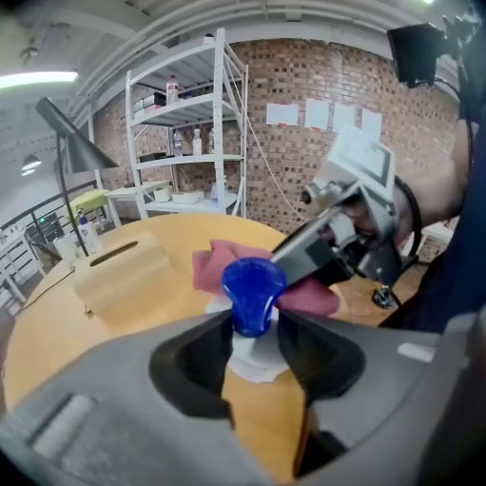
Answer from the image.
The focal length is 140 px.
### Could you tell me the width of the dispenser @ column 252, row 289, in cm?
4.1 centimeters

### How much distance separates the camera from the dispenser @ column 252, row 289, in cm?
9.7 centimeters

